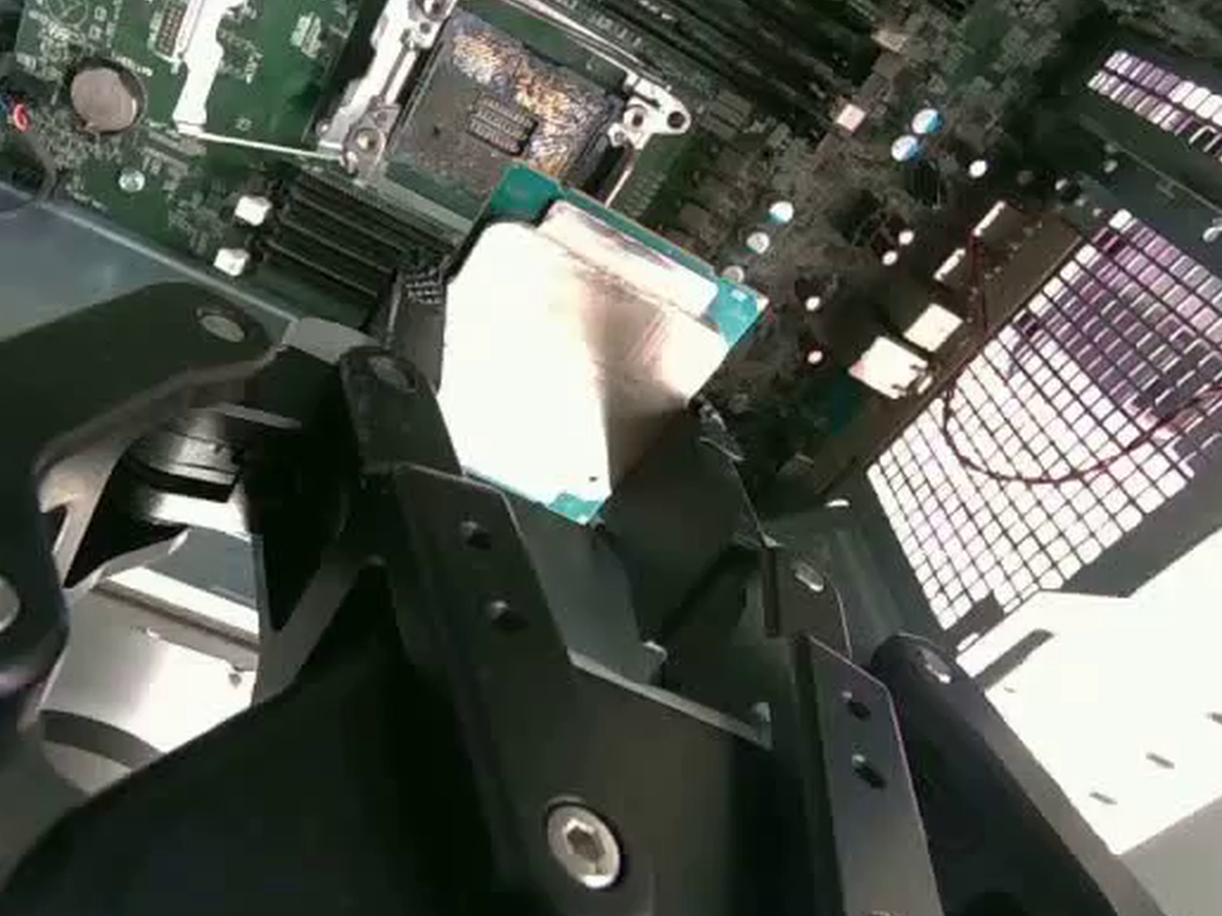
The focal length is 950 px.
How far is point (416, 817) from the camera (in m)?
0.067
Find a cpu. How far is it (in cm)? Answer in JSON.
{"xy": [573, 354], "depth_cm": 14.6}
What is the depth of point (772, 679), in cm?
9.9
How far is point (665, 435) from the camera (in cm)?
15.2
